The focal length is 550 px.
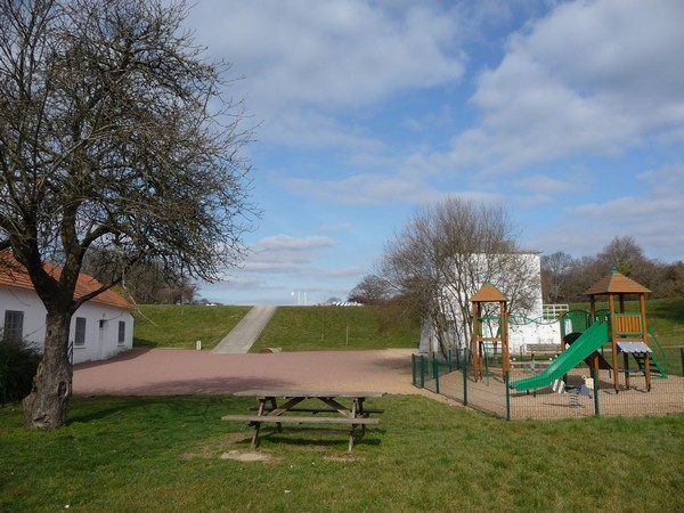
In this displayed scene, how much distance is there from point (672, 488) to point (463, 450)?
2542 mm

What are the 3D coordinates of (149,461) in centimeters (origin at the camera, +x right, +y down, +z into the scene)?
(-245, 261, 702)

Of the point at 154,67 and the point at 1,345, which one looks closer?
the point at 154,67

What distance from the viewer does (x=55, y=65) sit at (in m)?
8.30

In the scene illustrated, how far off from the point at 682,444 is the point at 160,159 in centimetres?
869

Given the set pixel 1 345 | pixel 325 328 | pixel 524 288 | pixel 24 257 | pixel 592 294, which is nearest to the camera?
pixel 24 257

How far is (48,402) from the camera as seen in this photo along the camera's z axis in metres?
9.06

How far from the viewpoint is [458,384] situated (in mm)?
16719

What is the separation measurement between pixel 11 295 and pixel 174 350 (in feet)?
64.6

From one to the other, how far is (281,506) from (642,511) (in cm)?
339

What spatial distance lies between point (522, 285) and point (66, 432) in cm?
1871

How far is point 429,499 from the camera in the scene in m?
5.47

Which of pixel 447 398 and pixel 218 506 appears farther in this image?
pixel 447 398

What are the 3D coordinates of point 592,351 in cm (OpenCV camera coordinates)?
(688, 262, 1510)

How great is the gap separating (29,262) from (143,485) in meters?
4.76

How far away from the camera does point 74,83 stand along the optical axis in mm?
8391

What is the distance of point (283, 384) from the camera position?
18.2 m

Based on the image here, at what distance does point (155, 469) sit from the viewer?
6.61m

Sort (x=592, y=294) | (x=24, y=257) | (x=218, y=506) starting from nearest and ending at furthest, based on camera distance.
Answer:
(x=218, y=506) < (x=24, y=257) < (x=592, y=294)

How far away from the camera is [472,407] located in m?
12.7

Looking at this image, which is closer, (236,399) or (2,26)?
(2,26)

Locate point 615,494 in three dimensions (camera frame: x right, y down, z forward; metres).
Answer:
(2.80, 2.44, 5.63)

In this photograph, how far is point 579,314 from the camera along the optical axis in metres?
19.3
